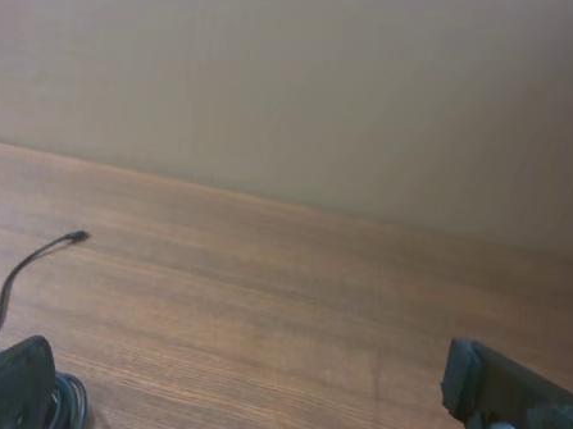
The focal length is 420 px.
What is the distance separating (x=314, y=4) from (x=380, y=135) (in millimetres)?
194

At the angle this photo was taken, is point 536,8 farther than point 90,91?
No

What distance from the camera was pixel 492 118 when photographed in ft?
1.856

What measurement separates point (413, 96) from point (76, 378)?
1.654 ft

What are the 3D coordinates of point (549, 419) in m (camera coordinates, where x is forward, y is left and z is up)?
(0.069, -0.042, -0.033)

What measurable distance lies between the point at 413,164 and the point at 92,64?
0.488 m

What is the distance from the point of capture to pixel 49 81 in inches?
23.77

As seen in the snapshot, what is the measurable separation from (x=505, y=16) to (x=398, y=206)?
0.276m

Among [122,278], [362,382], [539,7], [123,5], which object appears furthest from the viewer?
[123,5]

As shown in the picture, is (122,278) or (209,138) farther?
(209,138)

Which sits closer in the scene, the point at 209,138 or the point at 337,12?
the point at 337,12

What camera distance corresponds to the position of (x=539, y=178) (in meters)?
0.593

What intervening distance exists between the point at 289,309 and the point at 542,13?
1.510 ft

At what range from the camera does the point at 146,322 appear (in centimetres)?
35.5

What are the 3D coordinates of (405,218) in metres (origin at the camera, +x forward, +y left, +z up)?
(0.640, -0.178, -0.006)

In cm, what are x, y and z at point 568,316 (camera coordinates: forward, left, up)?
(49.1, -31.6, -11.5)

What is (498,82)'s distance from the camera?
1.794 feet

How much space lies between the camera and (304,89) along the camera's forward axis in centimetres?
57.4

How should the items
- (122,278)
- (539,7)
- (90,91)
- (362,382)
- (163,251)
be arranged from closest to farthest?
(362,382) < (122,278) < (163,251) < (539,7) < (90,91)

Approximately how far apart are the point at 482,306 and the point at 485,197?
197 millimetres

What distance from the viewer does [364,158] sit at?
1.990 feet

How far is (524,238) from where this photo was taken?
2.076 feet

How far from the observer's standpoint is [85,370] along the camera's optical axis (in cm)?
29.9
